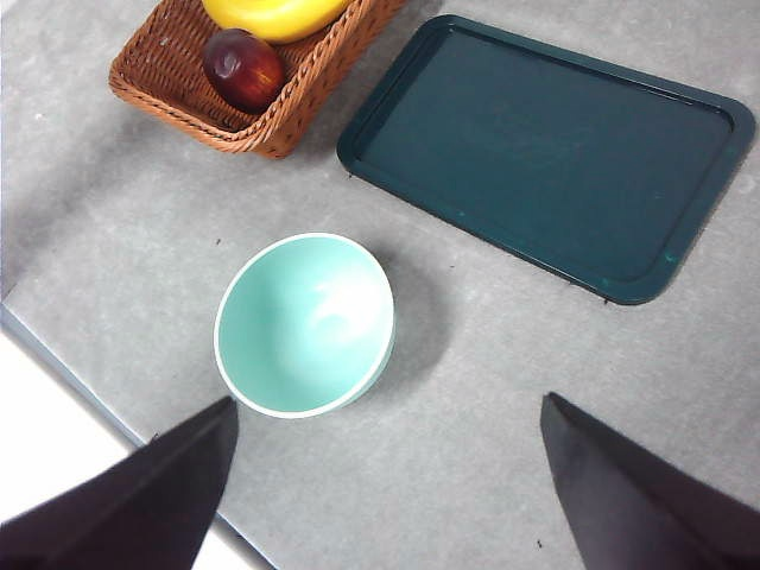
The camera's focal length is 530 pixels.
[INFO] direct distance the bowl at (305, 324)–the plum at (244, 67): 21.3cm
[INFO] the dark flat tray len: 27.0cm
